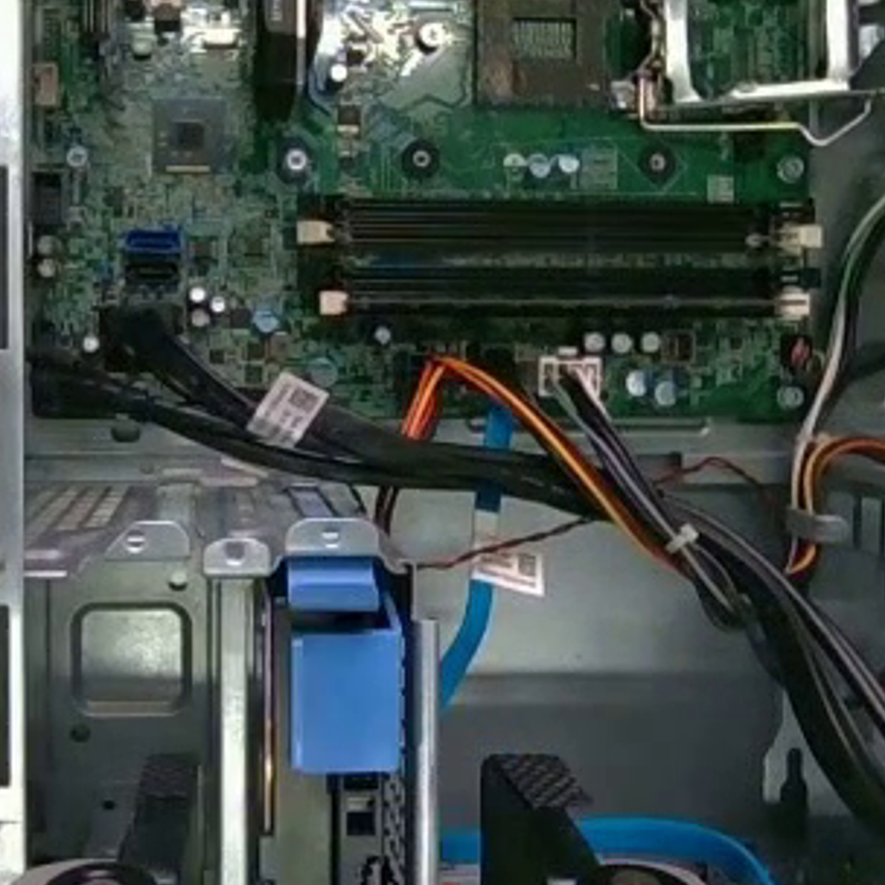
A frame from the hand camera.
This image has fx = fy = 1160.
Measure the fixed blue bracket for me, longest side. Measure in cm. Answer in JSON.
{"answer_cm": 4.0}
How wide must the gripper open to fit around the fixed blue bracket, in cm? Answer in JSON.
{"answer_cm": 2.1}
How far away from the viewer does the fixed blue bracket sit, in cm? Answer in JSON.
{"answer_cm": 21.8}
